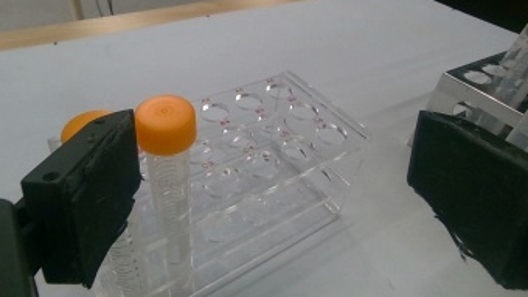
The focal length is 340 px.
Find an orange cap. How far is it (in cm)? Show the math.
Location: (165, 117)
Endpoints: (166, 95), (166, 154)
Size in the image = 154 − 95 = 59 px
Actual size ≈ 2.1 cm
Distance = focal length × actual size ÷ size in the image = 340 × 2.1 ÷ 59 = 12.1 cm
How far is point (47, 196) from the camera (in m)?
0.06
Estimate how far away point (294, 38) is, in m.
0.44
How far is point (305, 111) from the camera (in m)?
0.20
